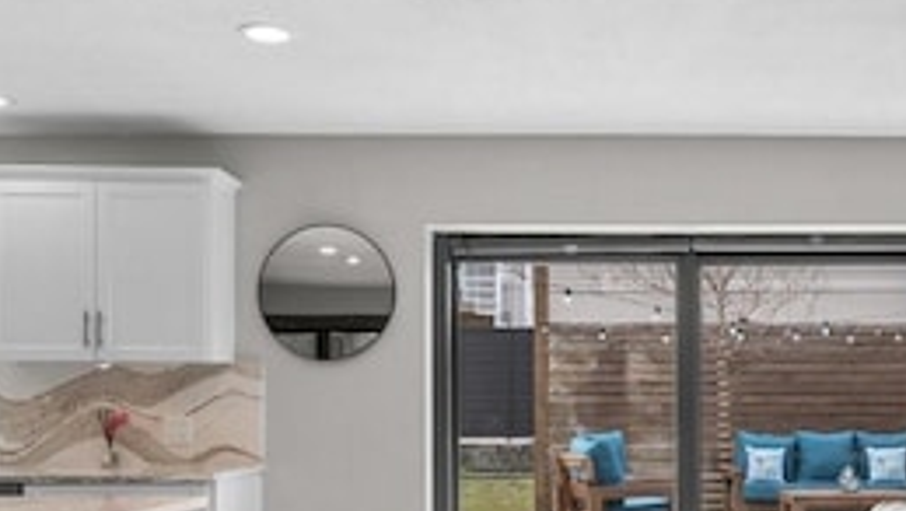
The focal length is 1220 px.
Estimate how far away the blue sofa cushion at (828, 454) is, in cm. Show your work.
Endpoints: (791, 457), (858, 457)
True size ≈ 30.7 cm
Size in pixels = 858 - 791 = 67 px
Distance = focal length · true size / size in pixels = 1220 · 30.7 / 67 = 559.0 cm
